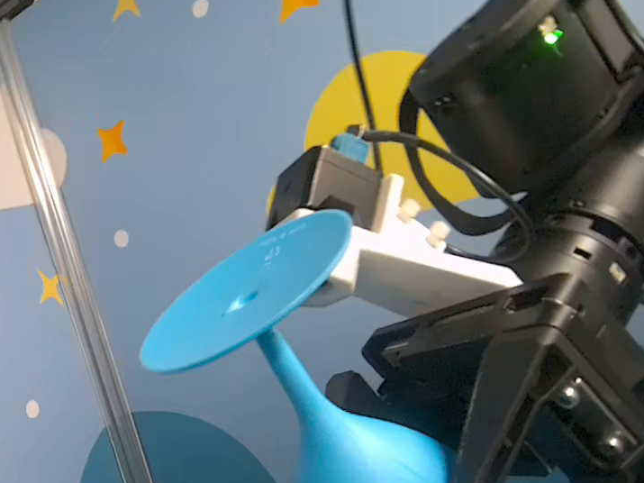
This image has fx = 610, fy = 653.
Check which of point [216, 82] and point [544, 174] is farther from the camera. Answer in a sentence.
Point [216, 82] is farther.
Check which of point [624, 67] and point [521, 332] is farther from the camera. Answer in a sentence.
Point [624, 67] is farther.
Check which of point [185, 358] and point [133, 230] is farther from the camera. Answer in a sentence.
Point [133, 230] is farther.
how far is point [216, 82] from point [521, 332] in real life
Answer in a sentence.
It comes to 0.671 meters.
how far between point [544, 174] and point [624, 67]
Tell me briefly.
Just about 0.041 meters.
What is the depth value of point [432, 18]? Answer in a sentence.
Its depth is about 0.769 meters.
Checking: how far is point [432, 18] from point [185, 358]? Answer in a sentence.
They're about 0.651 meters apart.
